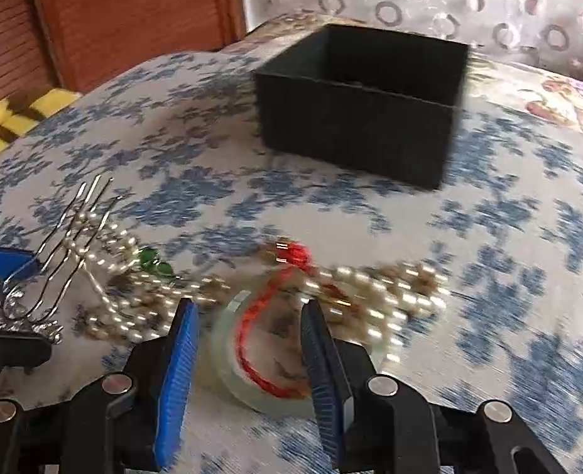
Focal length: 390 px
If I'm looking through this camera, how far away is the spot at pixel (85, 107)?
about 35.5 centimeters

The spot at pixel (551, 360) and the spot at pixel (379, 17): which is further from the camera?
the spot at pixel (379, 17)

how far is the spot at pixel (99, 17) from the spot at pixel (551, 360) in real life
about 110.8 centimeters

